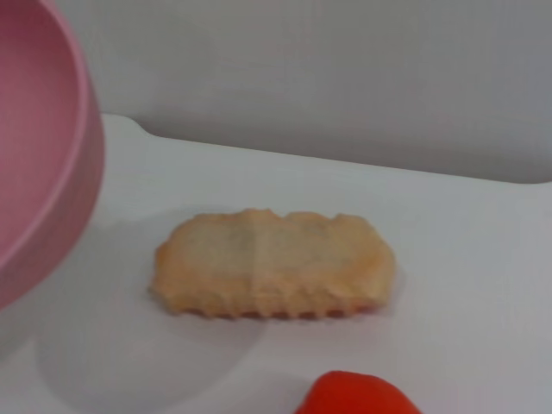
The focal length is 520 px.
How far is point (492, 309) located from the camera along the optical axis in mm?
290

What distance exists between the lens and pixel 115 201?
15.35 inches

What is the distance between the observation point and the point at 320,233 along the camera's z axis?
0.29 meters

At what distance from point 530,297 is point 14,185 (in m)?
0.27

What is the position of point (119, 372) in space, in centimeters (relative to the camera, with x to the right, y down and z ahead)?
(-8.8, 8.9, 28.4)

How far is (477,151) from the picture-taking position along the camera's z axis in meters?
0.39

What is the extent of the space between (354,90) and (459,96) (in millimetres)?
74

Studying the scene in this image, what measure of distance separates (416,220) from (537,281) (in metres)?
0.08

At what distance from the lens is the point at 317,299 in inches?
10.98

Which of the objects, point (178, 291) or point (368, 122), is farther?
point (368, 122)

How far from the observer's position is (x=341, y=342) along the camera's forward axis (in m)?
0.28

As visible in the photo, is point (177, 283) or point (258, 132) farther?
point (258, 132)

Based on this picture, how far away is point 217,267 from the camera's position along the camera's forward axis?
29.1cm

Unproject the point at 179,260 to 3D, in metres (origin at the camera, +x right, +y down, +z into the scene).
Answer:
(-0.059, 0.030, 0.300)

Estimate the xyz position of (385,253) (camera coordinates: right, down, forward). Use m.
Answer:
(0.057, 0.025, 0.287)

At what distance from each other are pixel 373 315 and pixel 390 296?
17 mm

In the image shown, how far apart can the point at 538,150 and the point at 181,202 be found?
25.5 cm

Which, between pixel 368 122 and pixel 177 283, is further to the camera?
pixel 368 122

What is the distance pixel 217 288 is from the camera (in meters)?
0.29

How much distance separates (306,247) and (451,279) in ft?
0.29

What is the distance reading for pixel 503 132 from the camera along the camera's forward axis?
1.212 ft
